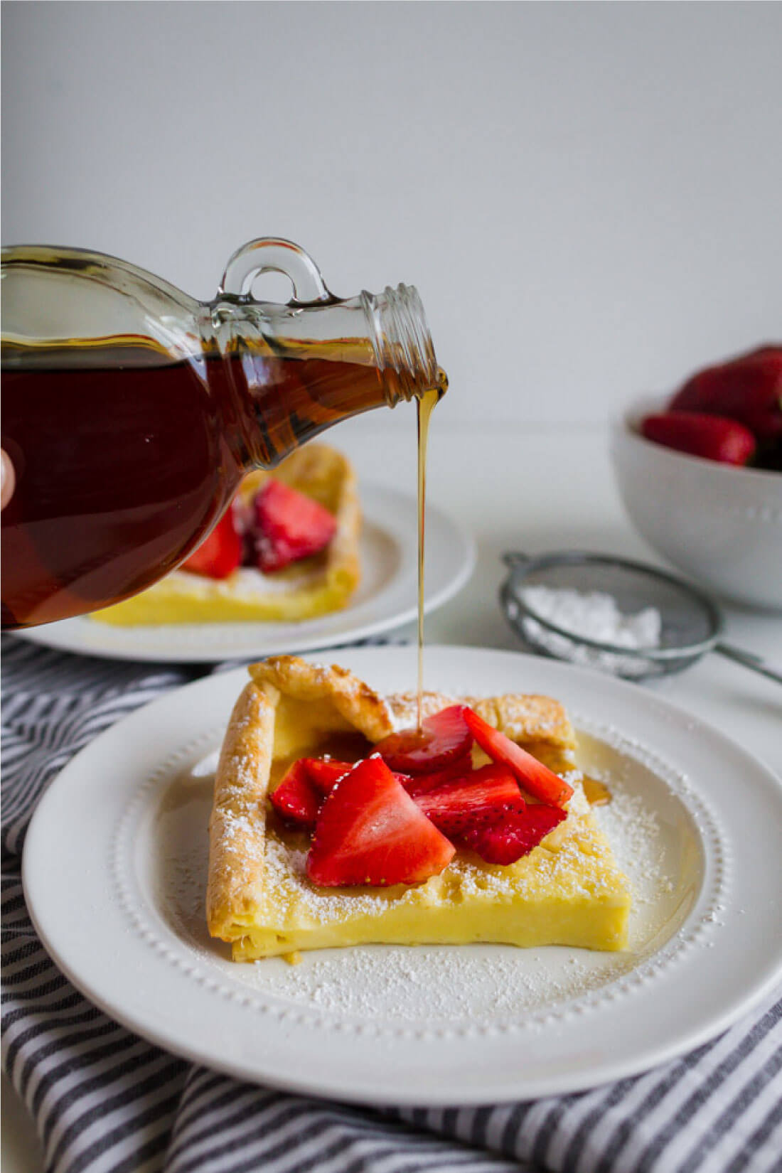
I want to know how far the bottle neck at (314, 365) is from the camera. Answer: 0.394 metres.
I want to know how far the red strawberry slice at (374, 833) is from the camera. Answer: 0.406 metres.
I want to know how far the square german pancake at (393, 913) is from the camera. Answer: 0.400 metres.
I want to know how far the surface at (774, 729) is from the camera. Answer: 0.535 metres.
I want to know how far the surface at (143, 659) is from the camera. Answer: 0.545 metres.
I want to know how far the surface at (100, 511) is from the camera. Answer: 0.388 metres.
